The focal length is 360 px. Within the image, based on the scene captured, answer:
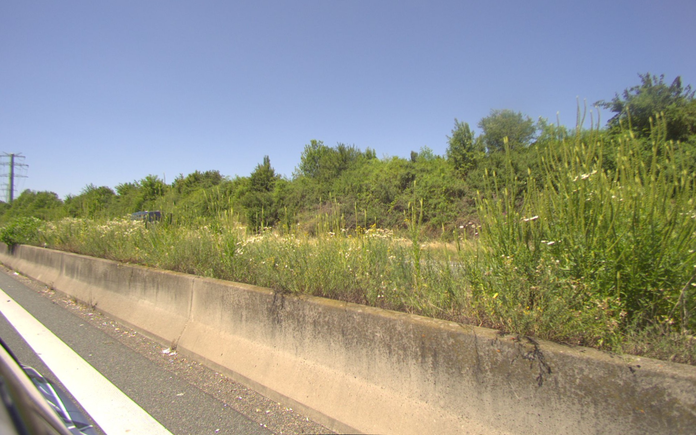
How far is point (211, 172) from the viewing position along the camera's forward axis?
195 ft

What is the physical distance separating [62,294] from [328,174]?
3281 cm

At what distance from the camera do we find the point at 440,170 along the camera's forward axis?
95.6 feet

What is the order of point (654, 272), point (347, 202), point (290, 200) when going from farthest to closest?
point (290, 200)
point (347, 202)
point (654, 272)

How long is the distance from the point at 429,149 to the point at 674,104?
117 feet

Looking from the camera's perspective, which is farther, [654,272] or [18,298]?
[18,298]

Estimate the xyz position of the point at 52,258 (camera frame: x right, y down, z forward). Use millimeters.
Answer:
(-7118, 1008, 8875)

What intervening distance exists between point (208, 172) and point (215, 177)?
24.7 ft

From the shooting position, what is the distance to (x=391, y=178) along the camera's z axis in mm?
32504

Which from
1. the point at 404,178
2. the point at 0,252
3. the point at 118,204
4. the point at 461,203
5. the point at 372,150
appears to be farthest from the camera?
the point at 118,204

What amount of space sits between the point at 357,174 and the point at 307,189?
20.6 feet

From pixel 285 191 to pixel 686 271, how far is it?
131 ft

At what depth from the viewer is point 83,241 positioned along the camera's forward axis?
744cm

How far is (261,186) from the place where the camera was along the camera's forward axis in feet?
151

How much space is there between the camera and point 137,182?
73.6 metres

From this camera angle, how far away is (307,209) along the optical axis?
39.2 metres

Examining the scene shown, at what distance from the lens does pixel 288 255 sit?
193 inches

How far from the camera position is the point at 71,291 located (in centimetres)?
708

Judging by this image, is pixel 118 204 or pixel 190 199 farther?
pixel 118 204

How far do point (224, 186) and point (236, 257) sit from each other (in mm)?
48417

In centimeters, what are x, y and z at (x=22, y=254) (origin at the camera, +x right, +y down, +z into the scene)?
(-1011, 118, 1143)

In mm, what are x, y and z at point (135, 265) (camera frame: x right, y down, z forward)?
(-3177, 740, 5540)

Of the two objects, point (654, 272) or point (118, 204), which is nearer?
point (654, 272)
